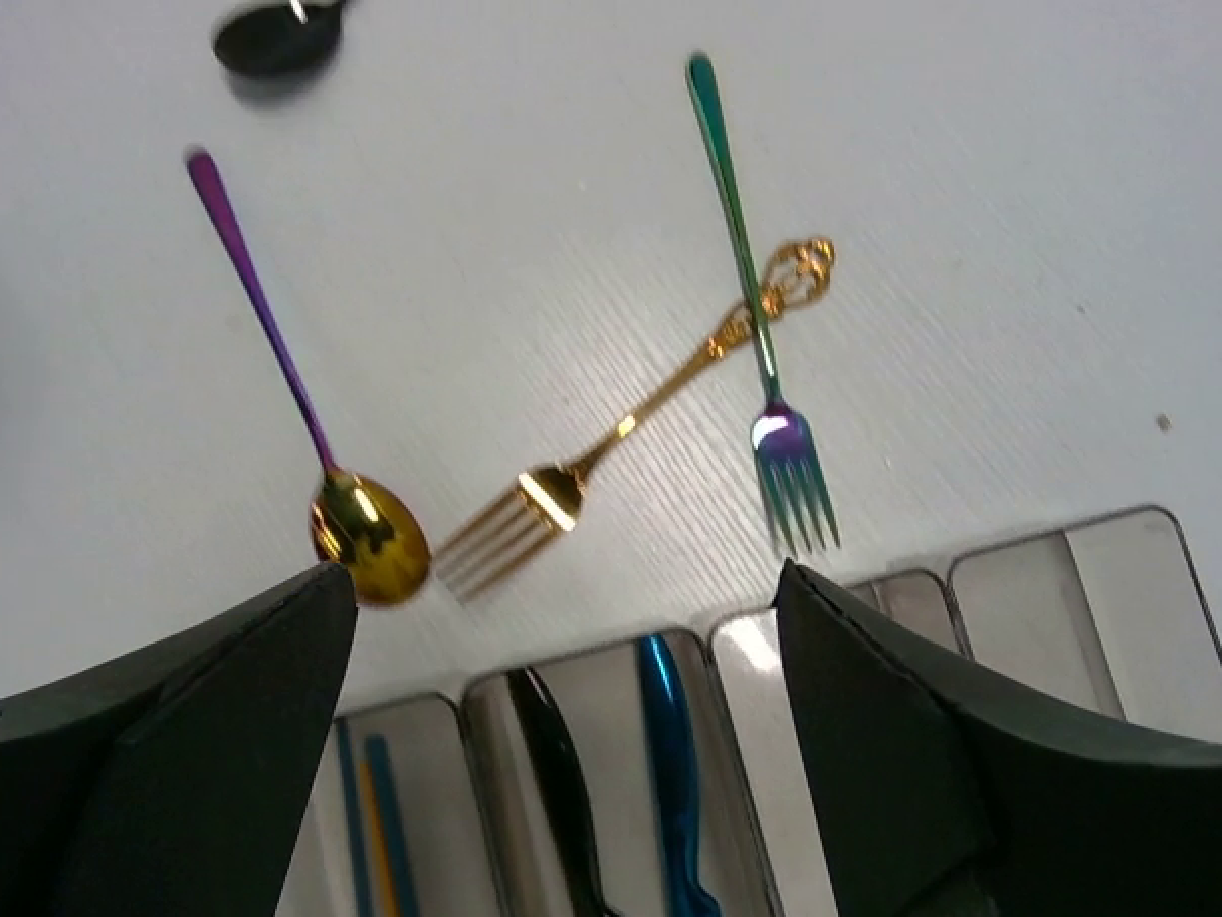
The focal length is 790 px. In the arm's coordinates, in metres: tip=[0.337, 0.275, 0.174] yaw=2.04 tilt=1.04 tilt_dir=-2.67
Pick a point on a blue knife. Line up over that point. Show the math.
Blue knife: pixel (674, 773)
Going straight down, the gripper lands at: (581, 601)
Gap right in the image ≈ 0.036 m
Gap up in the image ≈ -0.064 m
Image right, in the arm's axes = (cos(yaw), sin(yaw)) = (cos(2.04), sin(2.04)) = (-0.452, 0.892)
Image up, in the arm's axes = (-sin(yaw), cos(yaw)) = (-0.892, -0.452)
Move = gap right × image right + gap up × image up = 0.036 × (-0.452, 0.892) + (-0.064) × (-0.892, -0.452) = (0.041, 0.061) m
Goal = tip + move = (0.337, 0.275) + (0.041, 0.061) = (0.378, 0.336) m
Length of the move = √(0.041² + 0.061²) = 0.073 m
Already lined up (within 0.02 m)? 0.073 ≥ 0.02, so no
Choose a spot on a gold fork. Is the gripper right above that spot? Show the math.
Gold fork: pixel (541, 503)
Going straight down, the gripper lands at: (581, 601)
Gap right in the image ≈ -0.016 m
Gap up in the image ≈ 0.037 m
Image right, in the arm's axes = (cos(yaw), sin(yaw)) = (cos(2.04), sin(2.04)) = (-0.452, 0.892)
Image up, in the arm's axes = (-sin(yaw), cos(yaw)) = (-0.892, -0.452)
Move = gap right × image right + gap up × image up = -0.016 × (-0.452, 0.892) + 0.037 × (-0.892, -0.452) = (-0.026, -0.031) m
Goal = tip + move = (0.337, 0.275) + (-0.026, -0.031) = (0.311, 0.244) m
Length of the move = √((-0.026)² + (-0.031)²) = 0.040 m
Lined up (within 0.02 m)? 0.040 ≥ 0.02, so no
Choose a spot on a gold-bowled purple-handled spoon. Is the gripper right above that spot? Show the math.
Gold-bowled purple-handled spoon: pixel (366, 531)
Going straight down, the gripper lands at: (581, 601)
Gap right in the image ≈ -0.082 m
Gap up in the image ≈ 0.025 m
Image right, in the arm's axes = (cos(yaw), sin(yaw)) = (cos(2.04), sin(2.04)) = (-0.452, 0.892)
Image up, in the arm's axes = (-sin(yaw), cos(yaw)) = (-0.892, -0.452)
Move = gap right × image right + gap up × image up = -0.082 × (-0.452, 0.892) + 0.025 × (-0.892, -0.452) = (0.015, -0.084) m
Goal = tip + move = (0.337, 0.275) + (0.015, -0.084) = (0.352, 0.191) m
Length of the move = √(0.015² + (-0.084)²) = 0.085 m
Lined up (within 0.02 m)? 0.085 ≥ 0.02, so no
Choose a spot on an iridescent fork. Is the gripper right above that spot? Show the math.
Iridescent fork: pixel (790, 477)
Going straight down, the gripper lands at: (581, 601)
Gap right in the image ≈ 0.082 m
Gap up in the image ≈ 0.048 m
Image right, in the arm's axes = (cos(yaw), sin(yaw)) = (cos(2.04), sin(2.04)) = (-0.452, 0.892)
Image up, in the arm's axes = (-sin(yaw), cos(yaw)) = (-0.892, -0.452)
Move = gap right × image right + gap up × image up = 0.082 × (-0.452, 0.892) + 0.048 × (-0.892, -0.452) = (-0.080, 0.051) m
Goal = tip + move = (0.337, 0.275) + (-0.080, 0.051) = (0.257, 0.326) m
Length of the move = √((-0.080)² + 0.051²) = 0.095 m
Lined up (within 0.02 m)? 0.095 ≥ 0.02, so no
